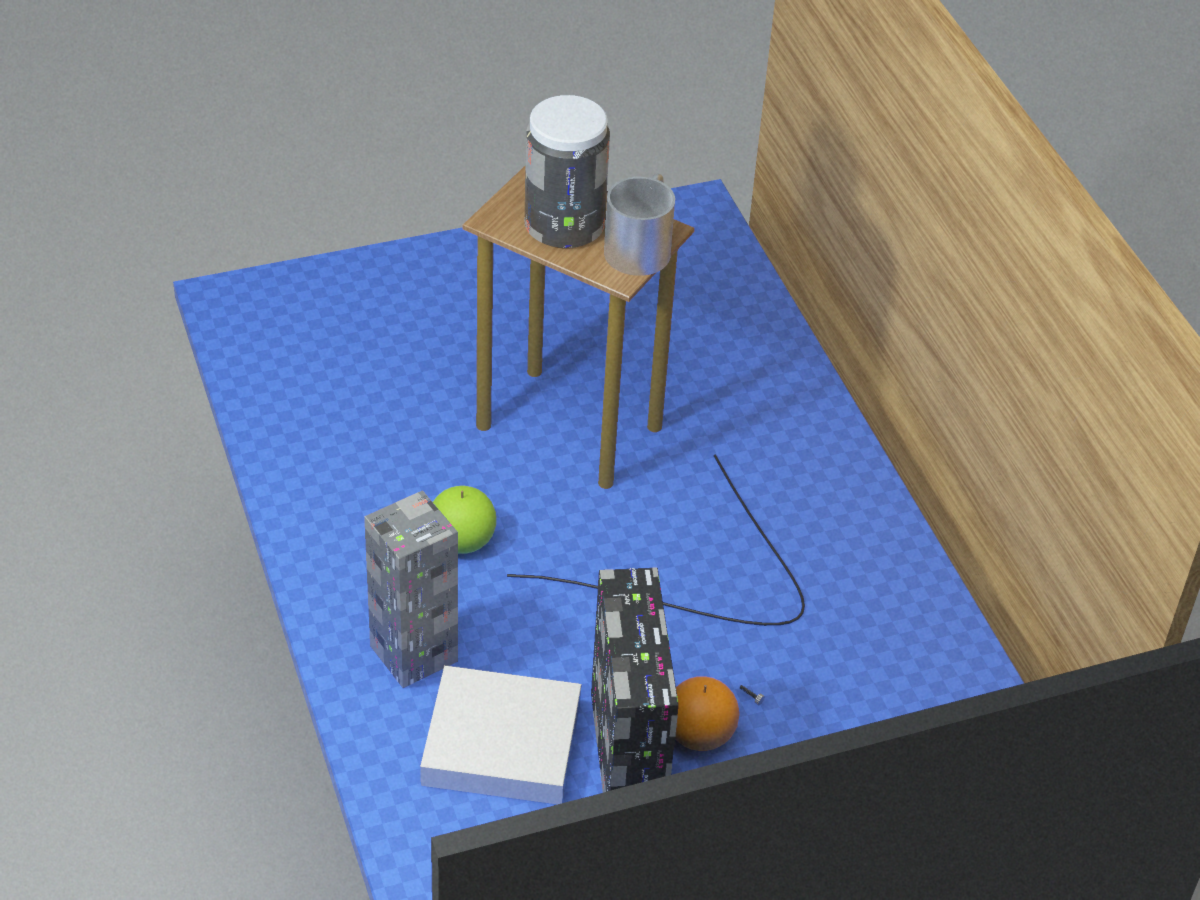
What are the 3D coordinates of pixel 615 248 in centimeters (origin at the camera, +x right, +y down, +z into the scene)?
(1.7, -21.5, 242.6)

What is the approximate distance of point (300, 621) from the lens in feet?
8.152

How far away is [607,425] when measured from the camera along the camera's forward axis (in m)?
2.572

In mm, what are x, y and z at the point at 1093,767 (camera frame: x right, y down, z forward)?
(431, 277, 1982)

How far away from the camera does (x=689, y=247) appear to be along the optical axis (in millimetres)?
2958

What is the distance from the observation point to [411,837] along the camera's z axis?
7.520ft

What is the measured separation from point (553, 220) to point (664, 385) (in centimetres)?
31.3

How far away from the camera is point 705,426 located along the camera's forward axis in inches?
107.31

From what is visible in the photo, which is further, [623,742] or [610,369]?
[610,369]

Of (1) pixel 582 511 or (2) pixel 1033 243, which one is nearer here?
(2) pixel 1033 243

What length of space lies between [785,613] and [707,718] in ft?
0.756

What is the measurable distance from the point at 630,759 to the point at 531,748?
0.486ft

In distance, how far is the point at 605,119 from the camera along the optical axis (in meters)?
2.389

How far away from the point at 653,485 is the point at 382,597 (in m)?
0.423

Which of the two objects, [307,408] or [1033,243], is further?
[307,408]

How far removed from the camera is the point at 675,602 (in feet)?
8.292

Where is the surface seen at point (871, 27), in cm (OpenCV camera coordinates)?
(31.4, -48.9, 262.8)

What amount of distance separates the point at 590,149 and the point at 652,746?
0.629 m

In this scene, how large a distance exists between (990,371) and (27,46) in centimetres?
262.1

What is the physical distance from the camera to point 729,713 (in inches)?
92.38

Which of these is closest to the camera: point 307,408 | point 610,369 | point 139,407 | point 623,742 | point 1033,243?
point 623,742

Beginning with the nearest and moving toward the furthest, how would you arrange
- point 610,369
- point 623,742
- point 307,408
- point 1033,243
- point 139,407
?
point 623,742
point 1033,243
point 610,369
point 307,408
point 139,407

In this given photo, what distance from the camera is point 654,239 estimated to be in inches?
94.83
